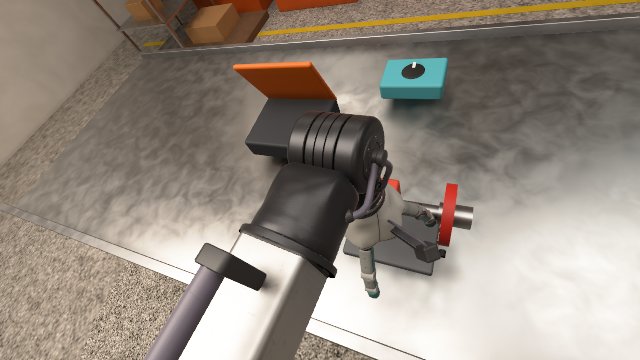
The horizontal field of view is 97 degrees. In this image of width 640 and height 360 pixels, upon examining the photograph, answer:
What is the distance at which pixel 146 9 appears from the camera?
2.765 meters

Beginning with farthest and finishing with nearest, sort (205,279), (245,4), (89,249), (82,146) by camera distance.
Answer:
(245,4) > (89,249) > (82,146) > (205,279)

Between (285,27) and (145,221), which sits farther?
(285,27)

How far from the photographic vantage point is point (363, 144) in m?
0.225

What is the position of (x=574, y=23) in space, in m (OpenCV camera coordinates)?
(0.660, -0.406, 0.740)

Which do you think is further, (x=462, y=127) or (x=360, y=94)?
(x=360, y=94)

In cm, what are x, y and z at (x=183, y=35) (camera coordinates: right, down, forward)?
(-164.3, -173.9, 343.6)

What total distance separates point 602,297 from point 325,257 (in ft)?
1.776

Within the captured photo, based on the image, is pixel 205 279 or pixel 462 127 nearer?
pixel 205 279

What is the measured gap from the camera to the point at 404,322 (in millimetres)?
527

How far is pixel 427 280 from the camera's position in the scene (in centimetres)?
55.2

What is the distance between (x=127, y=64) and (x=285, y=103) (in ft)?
12.574

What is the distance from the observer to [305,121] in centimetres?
25.0

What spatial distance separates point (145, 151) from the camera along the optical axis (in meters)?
1.049

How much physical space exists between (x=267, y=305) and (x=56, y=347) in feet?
7.793

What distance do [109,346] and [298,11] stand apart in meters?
3.211

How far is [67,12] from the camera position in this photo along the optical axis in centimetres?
347.9

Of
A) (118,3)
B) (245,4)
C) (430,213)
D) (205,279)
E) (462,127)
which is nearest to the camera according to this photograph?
(205,279)

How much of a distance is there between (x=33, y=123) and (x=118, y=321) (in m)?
3.101

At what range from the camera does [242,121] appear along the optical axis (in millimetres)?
974

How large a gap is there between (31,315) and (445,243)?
2702mm

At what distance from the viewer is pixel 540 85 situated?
2.314 feet

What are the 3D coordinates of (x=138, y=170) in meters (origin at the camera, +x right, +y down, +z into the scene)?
(-0.637, -0.033, 1.001)
